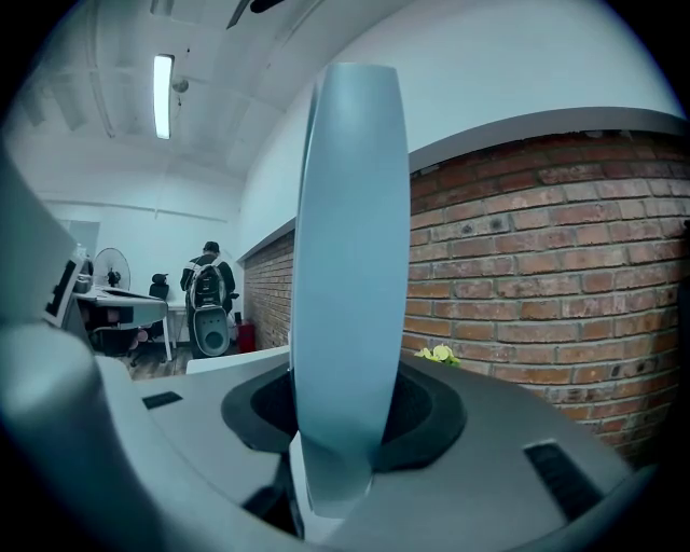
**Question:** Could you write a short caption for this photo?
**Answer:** A fisheye view past a pale upright panel into a room with a brick wall and a person in the background.

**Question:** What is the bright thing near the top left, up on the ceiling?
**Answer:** A rectangular ceiling light

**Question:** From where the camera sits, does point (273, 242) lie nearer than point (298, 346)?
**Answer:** no

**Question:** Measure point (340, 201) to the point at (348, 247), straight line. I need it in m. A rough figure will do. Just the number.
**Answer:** 0.02

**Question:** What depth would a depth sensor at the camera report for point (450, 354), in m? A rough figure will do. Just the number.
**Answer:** 0.29

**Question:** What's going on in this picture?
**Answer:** A wide-angle camera looks past a smooth pale upright piece on a grey surface, with a brick wall on the right and a person standing near desks at the back left.

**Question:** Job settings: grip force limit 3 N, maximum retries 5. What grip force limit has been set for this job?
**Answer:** The grip force limit is set to 3 N.

